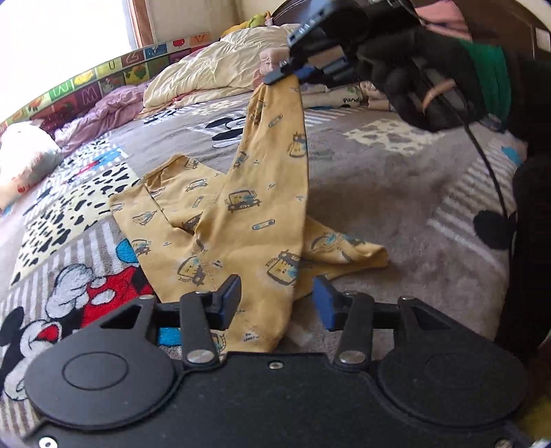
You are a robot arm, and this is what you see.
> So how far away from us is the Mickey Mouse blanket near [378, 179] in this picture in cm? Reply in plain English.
The camera is separated from the Mickey Mouse blanket near [378, 179] by 27.7 centimetres.
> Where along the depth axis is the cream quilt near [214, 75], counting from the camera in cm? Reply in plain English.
In this image, the depth of the cream quilt near [214, 75] is roughly 85.0 centimetres.
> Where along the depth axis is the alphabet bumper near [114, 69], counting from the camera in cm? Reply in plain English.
Along the camera's viewing axis, the alphabet bumper near [114, 69] is 115.3 centimetres out.
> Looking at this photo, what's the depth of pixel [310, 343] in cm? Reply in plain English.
The distance from the camera to pixel [310, 343] is 14.9 centimetres.
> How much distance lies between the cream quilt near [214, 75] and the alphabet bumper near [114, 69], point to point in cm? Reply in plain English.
The alphabet bumper near [114, 69] lies at a distance from the cream quilt near [214, 75] of about 92.5 centimetres.
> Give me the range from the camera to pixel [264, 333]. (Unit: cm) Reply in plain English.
In this image, the depth of pixel [264, 333] is roughly 15.0 centimetres.
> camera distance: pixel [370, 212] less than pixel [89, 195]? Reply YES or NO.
YES
